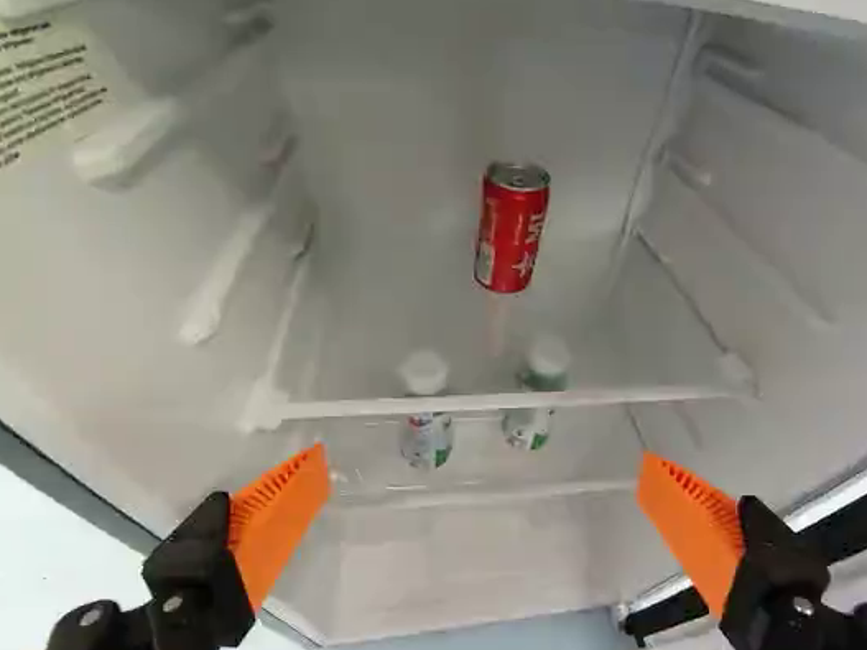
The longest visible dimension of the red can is one hundred twelve millimetres.
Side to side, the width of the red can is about fifty-five millimetres.
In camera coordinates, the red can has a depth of three hundred thirty-six millimetres.
